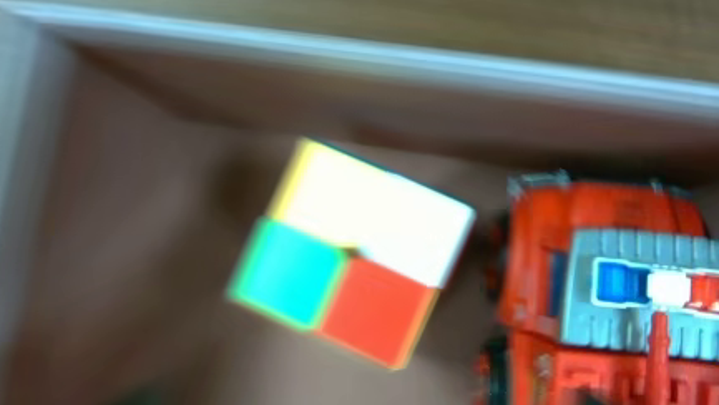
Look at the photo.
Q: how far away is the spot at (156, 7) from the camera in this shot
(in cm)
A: ~22.5 cm
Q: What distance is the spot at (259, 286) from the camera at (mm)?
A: ~151 mm
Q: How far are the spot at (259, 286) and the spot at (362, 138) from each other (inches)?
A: ~2.7 in
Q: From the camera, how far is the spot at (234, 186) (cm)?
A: ~21.1 cm
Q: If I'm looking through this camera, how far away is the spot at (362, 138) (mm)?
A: ~194 mm
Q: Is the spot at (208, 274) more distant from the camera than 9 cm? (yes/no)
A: yes
